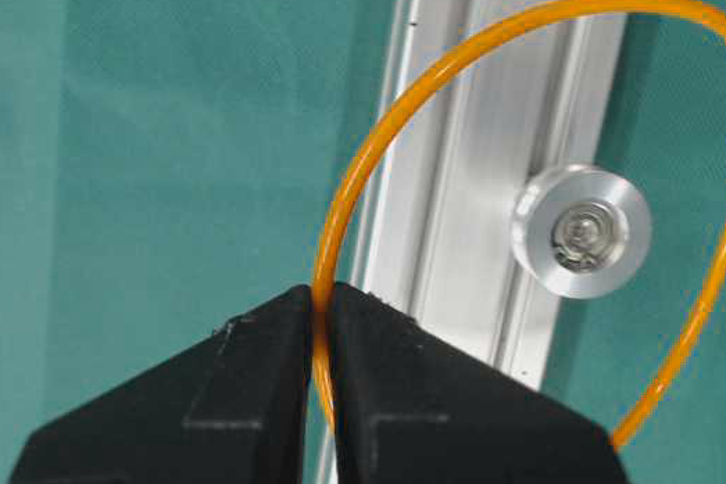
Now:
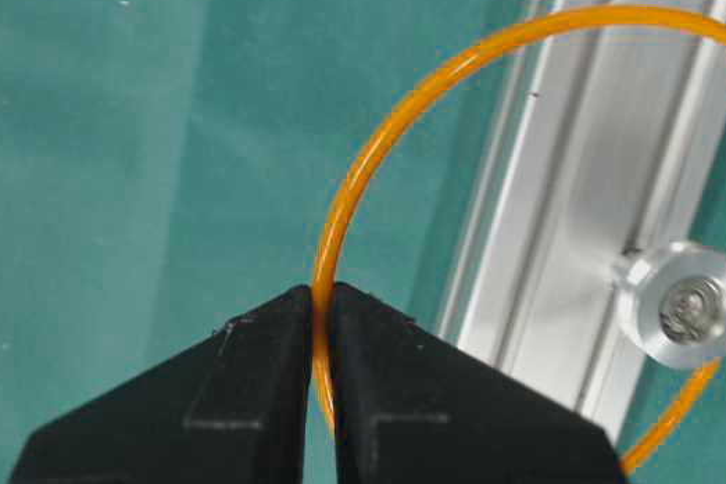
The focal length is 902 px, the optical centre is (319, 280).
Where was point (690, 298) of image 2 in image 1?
[584, 224]
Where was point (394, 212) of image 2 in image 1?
[292, 164]
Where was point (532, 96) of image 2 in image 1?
[411, 26]
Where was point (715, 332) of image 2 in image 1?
[614, 256]
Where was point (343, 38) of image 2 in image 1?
out of view
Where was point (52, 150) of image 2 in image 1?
out of view
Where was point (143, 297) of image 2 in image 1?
[40, 274]
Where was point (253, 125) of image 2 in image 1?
[132, 84]
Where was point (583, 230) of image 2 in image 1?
[481, 165]
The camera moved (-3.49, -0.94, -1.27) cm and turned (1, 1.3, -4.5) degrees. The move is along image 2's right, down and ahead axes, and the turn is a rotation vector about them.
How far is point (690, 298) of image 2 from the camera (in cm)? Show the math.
Same point in image 1: (584, 224)
Lens distortion: small
With the camera's turn undone = (584, 224) rotated by (-1, -1.3, 4.5) degrees = (565, 260)
Disparity in x = 565 - 690 = -125 px
Pixels from centre = 565 - 319 = 246 px
Depth = (focal length * move right - pixels from centre * move ahead) / disparity = (902 * (-3.49) - 246 * (-1.27)) / (-125) = (-3147.98 - (-312.42)) / (-125) = -2835.56 / (-125) = 22.7 cm
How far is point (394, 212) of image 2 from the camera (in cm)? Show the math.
Same point in image 1: (292, 164)
Lens distortion: small
With the camera's turn undone = (292, 164) rotated by (-1, -1.3, 4.5) degrees = (280, 177)
Disparity in x = 280 - 394 = -114 px
Pixels from centre = 280 - 319 = -39 px
Depth = (focal length * move right - pixels from centre * move ahead) / disparity = (902 * (-3.49) - (-39) * (-1.27)) / (-114) = (-3147.98 - 49.53) / (-114) = -3197.51 / (-114) = 28.0 cm
